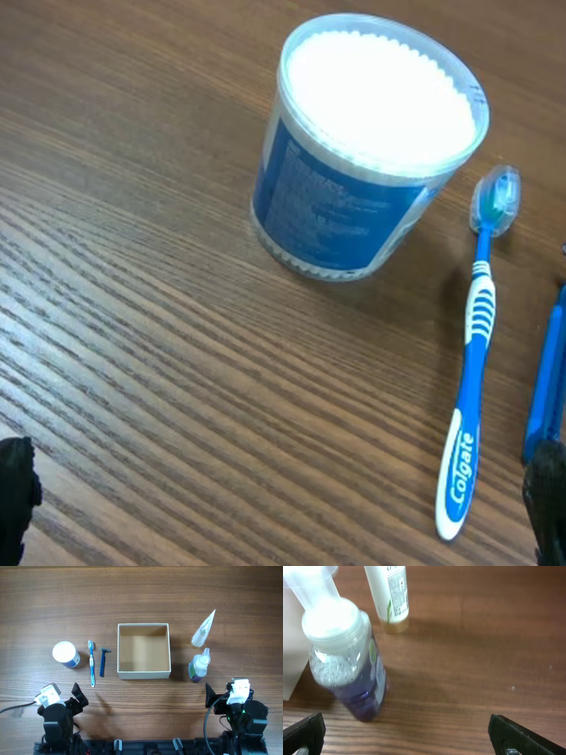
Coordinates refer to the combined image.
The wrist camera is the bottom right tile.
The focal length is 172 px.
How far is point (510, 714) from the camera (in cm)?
20.0
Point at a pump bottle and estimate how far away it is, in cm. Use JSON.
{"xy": [347, 659], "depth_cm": 12.8}
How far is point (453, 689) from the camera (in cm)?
22.2
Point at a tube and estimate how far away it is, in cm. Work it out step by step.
Pixel: (387, 593)
Edges: (373, 599), (407, 596)
Size in pixels = sqrt((407 - 373)^2 + (599 - 596)^2) = 34 px
Physical size ≈ 4.7 cm
Distance from the camera = focal length * physical size / size in pixels = 172 * 4.7 / 34 = 23.8 cm
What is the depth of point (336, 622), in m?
0.114
